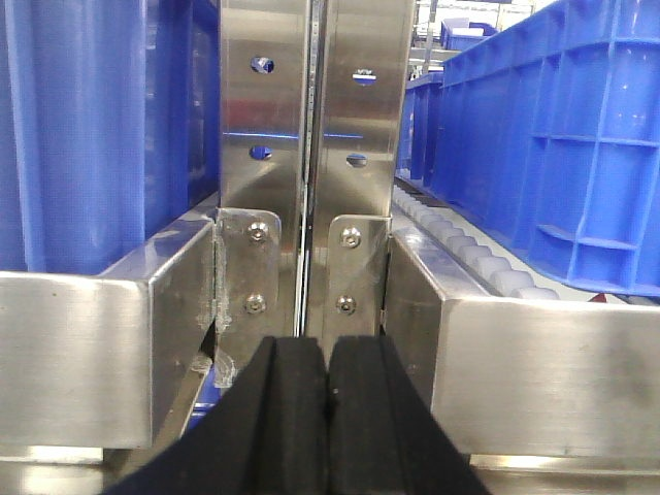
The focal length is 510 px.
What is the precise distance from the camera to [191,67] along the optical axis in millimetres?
334

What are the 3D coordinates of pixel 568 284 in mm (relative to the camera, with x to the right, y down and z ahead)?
(146, 35, 296)

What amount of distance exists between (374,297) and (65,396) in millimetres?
187

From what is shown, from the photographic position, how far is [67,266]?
23.1cm

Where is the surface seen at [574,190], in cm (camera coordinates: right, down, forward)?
(13.8, -1.8, 27.2)

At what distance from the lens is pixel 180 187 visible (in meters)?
0.34

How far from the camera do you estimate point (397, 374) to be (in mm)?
92

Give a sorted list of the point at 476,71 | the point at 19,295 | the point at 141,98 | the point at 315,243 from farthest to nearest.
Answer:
the point at 476,71, the point at 315,243, the point at 141,98, the point at 19,295

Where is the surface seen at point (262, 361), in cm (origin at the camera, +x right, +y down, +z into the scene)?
(-1.0, 2.7, 9.8)

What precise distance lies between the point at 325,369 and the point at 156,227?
0.21 metres

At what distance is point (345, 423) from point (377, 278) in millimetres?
246

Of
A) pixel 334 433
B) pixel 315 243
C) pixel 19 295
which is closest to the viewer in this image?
pixel 334 433

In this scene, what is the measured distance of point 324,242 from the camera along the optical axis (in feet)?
1.03

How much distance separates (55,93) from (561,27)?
275 millimetres

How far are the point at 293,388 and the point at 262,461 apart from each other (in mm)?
18

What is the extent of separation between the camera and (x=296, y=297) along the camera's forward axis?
1.074 feet

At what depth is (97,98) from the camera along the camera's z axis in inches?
8.74

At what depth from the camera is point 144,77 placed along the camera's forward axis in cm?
23.8

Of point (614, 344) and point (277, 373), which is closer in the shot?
point (277, 373)

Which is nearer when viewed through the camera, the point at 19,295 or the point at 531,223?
the point at 19,295

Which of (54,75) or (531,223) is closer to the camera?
(54,75)

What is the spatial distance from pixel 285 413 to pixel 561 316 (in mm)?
149

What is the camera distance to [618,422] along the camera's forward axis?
19.7 centimetres
